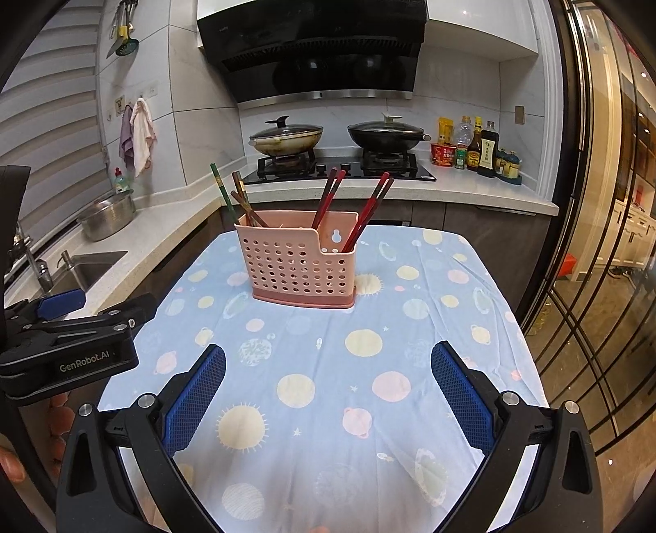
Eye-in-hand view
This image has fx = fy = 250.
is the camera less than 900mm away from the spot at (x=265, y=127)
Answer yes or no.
no
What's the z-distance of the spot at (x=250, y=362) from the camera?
The depth is 335mm.
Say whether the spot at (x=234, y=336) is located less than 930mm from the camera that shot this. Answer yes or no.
yes
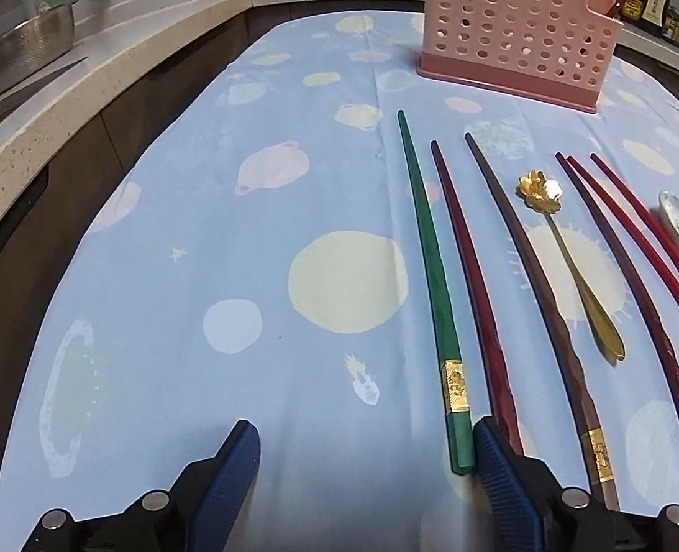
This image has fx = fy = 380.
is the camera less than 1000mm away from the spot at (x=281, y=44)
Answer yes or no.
yes
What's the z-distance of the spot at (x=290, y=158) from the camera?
The depth is 224mm.
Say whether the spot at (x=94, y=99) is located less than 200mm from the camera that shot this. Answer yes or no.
no
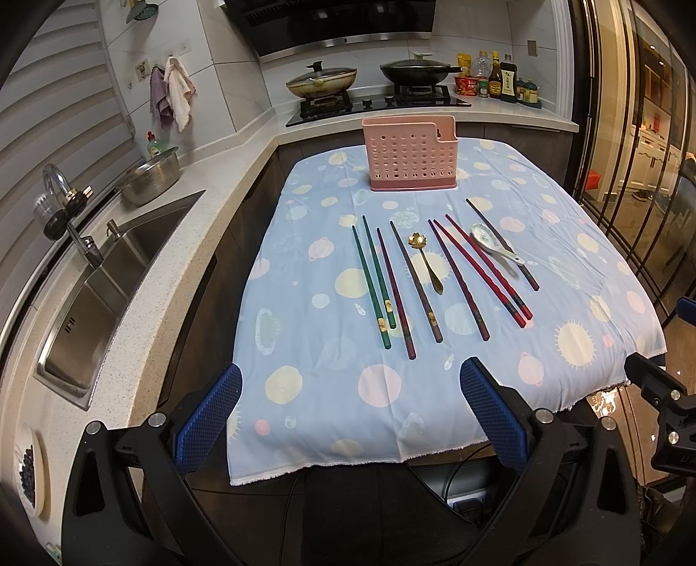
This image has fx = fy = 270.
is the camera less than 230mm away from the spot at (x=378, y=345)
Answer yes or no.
no
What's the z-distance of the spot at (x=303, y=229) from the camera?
The depth is 478mm.
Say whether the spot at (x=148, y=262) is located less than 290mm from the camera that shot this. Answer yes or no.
no
